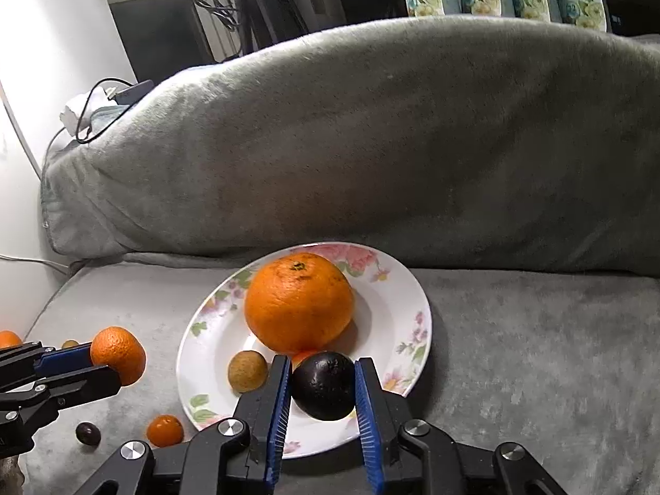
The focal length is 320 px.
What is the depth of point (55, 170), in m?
0.361
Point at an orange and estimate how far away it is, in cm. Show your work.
Pixel: (300, 300)
Edge pixels: (244, 314), (352, 291)
Span in pixels = √((352 - 244)² + (314 - 291)²) = 110 px
Real span ≈ 7.3 cm
Distance from the camera = focal length · real span / span in pixels = 320 · 7.3 / 110 = 21.2 cm
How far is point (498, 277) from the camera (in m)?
0.227
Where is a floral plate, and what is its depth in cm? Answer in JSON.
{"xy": [390, 328], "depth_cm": 20.9}
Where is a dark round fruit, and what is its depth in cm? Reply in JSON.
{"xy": [323, 378], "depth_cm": 11.1}
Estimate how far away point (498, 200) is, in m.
0.197
